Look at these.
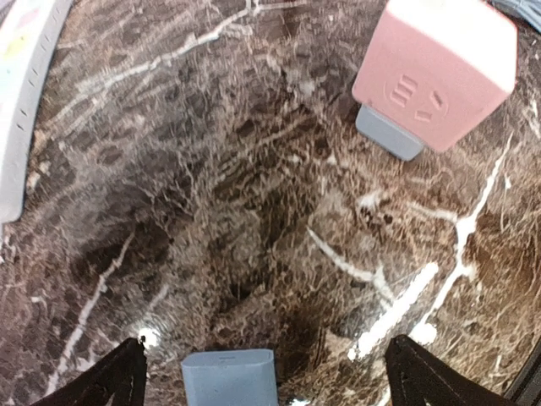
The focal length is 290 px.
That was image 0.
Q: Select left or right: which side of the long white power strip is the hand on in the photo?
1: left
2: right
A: 2: right
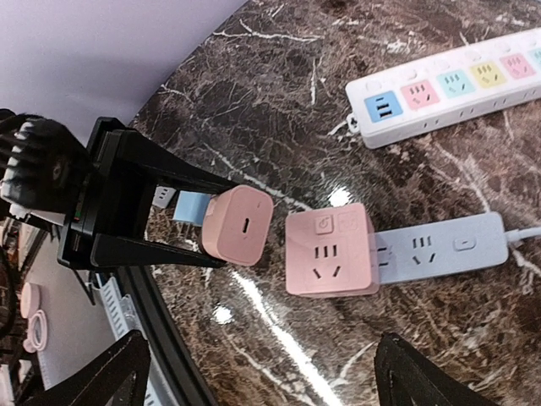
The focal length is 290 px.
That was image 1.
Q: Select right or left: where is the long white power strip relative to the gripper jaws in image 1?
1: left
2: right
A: 2: right
